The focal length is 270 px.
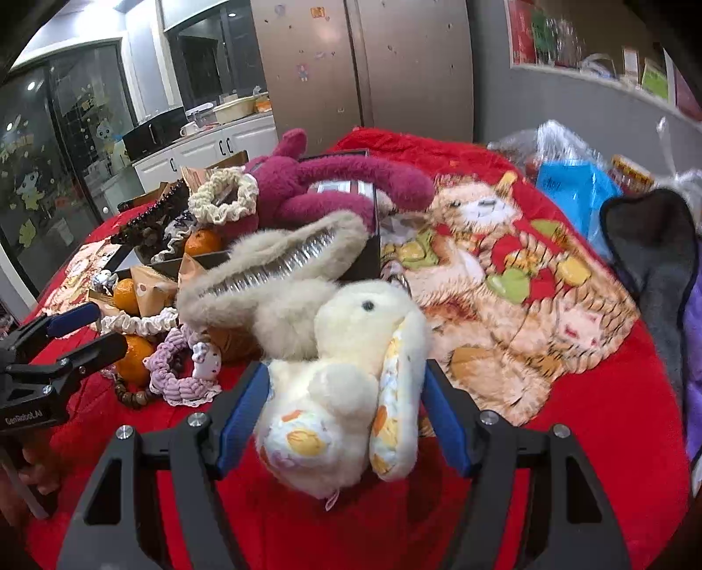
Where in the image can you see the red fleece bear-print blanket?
(610, 424)

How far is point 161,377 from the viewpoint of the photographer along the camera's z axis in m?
0.14

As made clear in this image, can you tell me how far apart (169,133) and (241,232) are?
198.2 centimetres

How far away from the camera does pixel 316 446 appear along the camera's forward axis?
0.249 feet

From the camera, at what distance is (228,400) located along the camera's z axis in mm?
82

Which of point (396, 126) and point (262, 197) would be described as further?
point (396, 126)

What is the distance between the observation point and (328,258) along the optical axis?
0.499 feet

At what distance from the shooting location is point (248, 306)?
0.435 feet

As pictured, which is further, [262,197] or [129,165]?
[129,165]

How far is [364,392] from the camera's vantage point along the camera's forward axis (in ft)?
0.29

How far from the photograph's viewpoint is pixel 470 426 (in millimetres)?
70

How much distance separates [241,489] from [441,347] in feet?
0.46

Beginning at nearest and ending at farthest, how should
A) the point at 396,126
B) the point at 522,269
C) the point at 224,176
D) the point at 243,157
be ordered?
1. the point at 522,269
2. the point at 224,176
3. the point at 243,157
4. the point at 396,126

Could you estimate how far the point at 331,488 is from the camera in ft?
0.27

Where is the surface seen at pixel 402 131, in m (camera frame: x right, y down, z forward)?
(0.258, -0.711, 1.015)

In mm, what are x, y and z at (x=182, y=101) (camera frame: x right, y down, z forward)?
(-1338, -1588, 1500)

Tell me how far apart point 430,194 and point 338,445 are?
205 millimetres

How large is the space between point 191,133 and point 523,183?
1.99 metres
